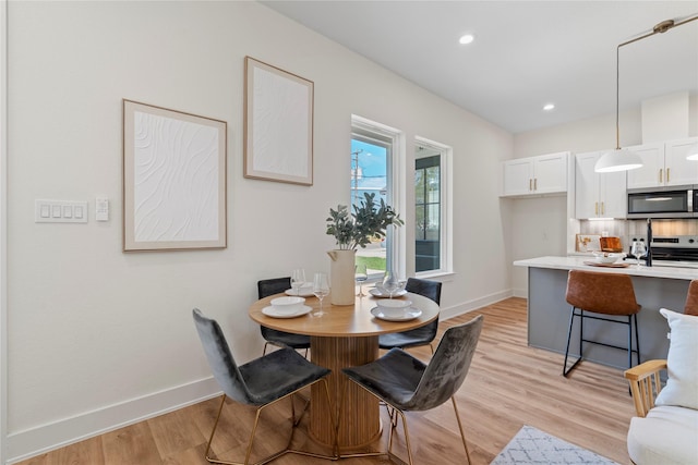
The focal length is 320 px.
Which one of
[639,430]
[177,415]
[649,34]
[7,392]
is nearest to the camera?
[639,430]

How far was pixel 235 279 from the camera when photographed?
2398mm

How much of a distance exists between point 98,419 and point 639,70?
5702 mm

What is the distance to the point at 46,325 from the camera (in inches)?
68.4

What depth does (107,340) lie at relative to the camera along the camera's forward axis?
191 cm

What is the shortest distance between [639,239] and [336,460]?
5059 mm

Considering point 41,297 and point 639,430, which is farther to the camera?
point 41,297

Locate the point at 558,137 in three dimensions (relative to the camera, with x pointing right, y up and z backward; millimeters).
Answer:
(3462, 1565, -5273)

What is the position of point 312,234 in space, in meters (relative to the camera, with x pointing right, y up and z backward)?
(-0.33, -0.02, -2.86)

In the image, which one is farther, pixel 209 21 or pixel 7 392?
pixel 209 21

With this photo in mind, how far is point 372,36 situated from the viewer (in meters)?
2.92

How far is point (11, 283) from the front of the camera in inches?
64.6

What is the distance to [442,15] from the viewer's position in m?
2.63

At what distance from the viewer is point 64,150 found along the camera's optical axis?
1.78 meters

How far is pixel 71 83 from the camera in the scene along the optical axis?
1791 millimetres

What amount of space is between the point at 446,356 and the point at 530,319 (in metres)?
2.55

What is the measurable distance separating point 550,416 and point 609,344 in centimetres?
124

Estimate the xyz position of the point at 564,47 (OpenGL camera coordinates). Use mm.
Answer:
(2071, 1782, -3074)

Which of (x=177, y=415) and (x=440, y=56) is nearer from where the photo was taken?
(x=177, y=415)

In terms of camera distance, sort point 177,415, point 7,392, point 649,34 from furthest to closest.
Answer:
point 649,34 → point 177,415 → point 7,392

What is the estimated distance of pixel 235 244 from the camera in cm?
240

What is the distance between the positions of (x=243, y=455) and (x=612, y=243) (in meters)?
5.21

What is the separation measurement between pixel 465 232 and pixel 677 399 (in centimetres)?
337
